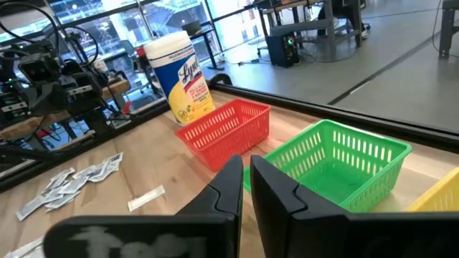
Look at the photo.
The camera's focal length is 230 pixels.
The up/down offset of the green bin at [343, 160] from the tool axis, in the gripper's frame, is 0.090 m down.
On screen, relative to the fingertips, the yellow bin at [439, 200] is lower.
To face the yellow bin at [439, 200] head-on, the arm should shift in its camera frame down.
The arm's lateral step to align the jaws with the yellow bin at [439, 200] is 0.159 m to the right.
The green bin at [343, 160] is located 0.241 m from the end effector's fingertips.
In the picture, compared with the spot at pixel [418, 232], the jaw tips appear higher.
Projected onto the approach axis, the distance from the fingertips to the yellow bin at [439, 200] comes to 0.059 m.
